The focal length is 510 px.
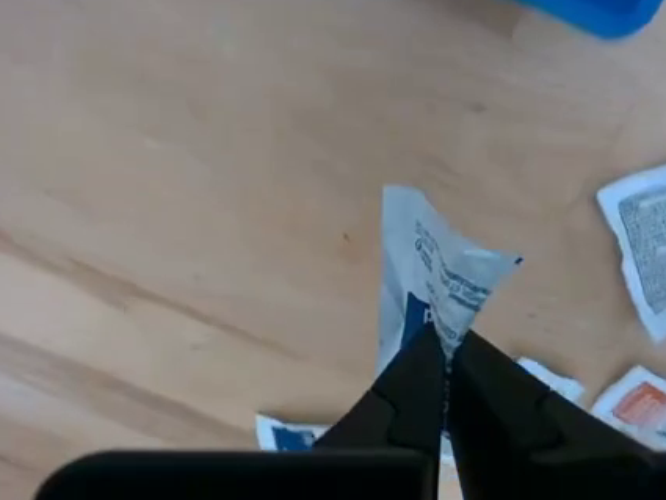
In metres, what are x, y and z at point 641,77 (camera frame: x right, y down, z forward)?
(0.099, -0.055, 0.153)

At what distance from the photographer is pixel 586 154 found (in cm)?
16.4

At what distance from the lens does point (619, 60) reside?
15.2cm

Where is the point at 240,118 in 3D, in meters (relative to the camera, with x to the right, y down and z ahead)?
(-0.031, -0.045, 0.181)

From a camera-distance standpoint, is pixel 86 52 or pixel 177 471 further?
pixel 86 52

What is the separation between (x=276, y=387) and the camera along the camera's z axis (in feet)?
0.72

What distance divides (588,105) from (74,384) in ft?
0.78

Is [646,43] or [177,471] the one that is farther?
[646,43]

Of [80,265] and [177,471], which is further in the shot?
[80,265]

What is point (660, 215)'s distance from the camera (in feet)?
0.54

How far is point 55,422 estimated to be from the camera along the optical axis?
0.803 ft

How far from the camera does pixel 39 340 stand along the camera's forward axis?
0.753 ft

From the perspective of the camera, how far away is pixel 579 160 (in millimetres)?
165

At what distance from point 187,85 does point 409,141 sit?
0.08 meters

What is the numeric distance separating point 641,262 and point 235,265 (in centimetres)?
15.2

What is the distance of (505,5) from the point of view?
0.503ft

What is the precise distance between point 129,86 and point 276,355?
4.48 inches

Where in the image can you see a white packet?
[437,279]
